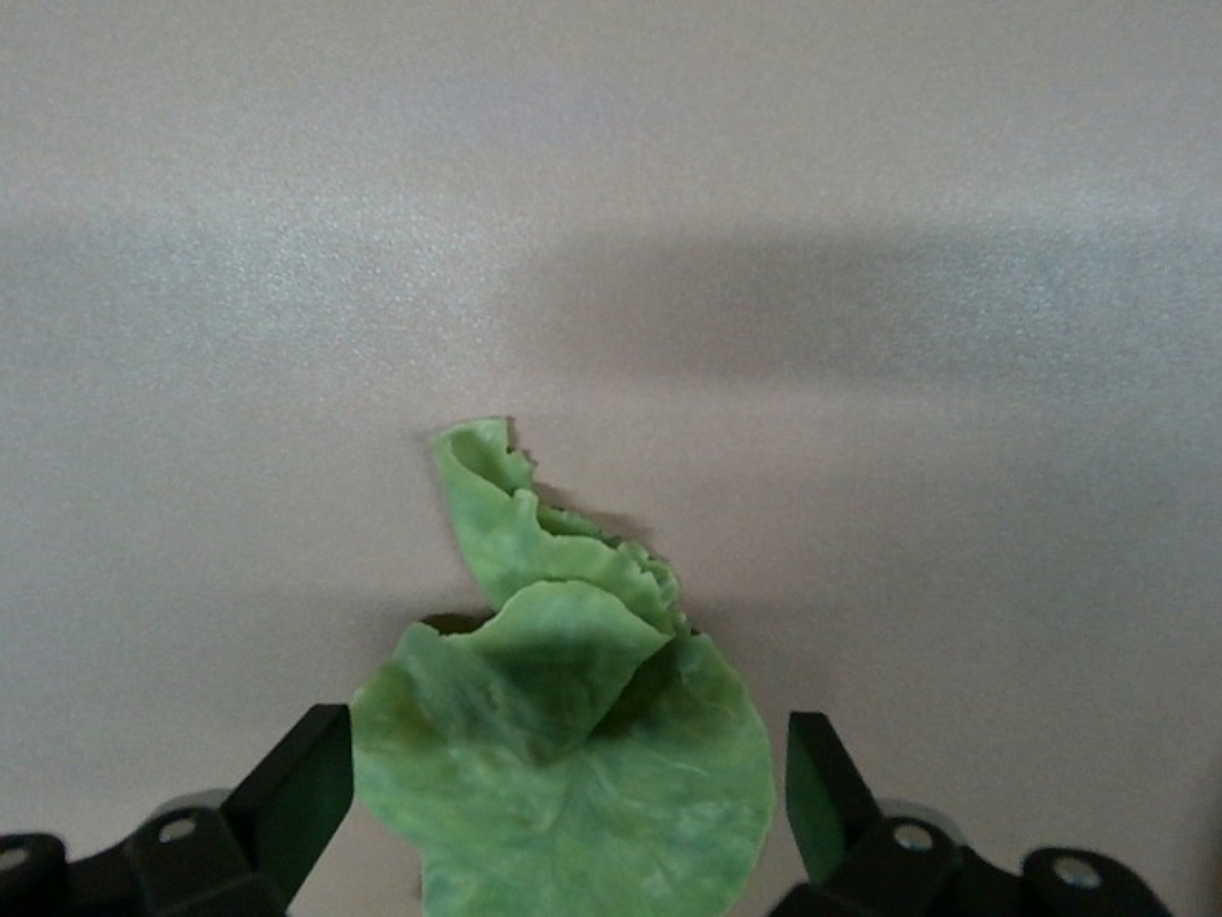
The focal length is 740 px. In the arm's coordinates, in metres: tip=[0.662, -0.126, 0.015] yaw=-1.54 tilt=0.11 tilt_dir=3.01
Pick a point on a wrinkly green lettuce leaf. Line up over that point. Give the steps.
Wrinkly green lettuce leaf: pixel (566, 753)
Going straight down, the gripper lands at: (572, 735)
Gap right in the picture ≈ -0.001 m
Gap up in the picture ≈ -0.006 m
Picture right, in the arm's axes = (cos(yaw), sin(yaw)) = (cos(-1.54), sin(-1.54)) = (0.031, -1.000)
Picture up, in the arm's axes = (-sin(yaw), cos(yaw)) = (1.000, 0.031)
Move = gap right · picture right + gap up · picture up = -0.001 · (0.031, -1.000) + (-0.006) · (1.000, 0.031) = (-0.006, 0.001) m
Goal = tip + move = (0.662, -0.126) + (-0.006, 0.001) = (0.656, -0.125) m
Distance to move = √((-0.006)² + 0.001²) = 0.006 m
Already lined up (within 0.02 m)? 0.006 < 0.02, so yes
